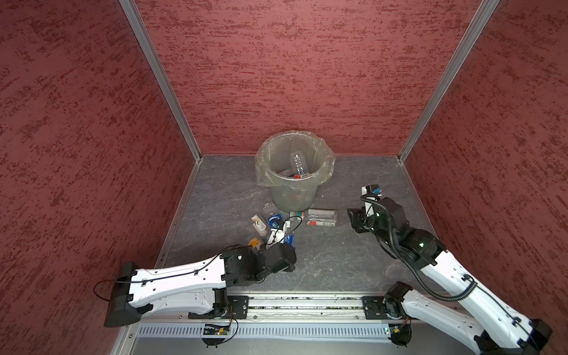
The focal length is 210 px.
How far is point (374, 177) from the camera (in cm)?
114.6
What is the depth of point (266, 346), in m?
0.693
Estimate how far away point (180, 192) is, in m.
1.113
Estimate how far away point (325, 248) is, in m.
0.902
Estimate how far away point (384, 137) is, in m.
1.168
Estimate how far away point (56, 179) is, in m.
0.518
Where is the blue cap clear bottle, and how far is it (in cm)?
(298, 159), 99.9 cm
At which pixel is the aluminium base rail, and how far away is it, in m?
(269, 309), 0.765 m
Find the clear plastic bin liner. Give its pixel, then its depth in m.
(306, 162), 0.982 m
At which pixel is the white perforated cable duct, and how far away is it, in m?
(241, 333), 0.716 m
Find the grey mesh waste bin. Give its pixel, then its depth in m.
(307, 162), 0.982 m
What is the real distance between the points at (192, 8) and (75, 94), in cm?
45.6
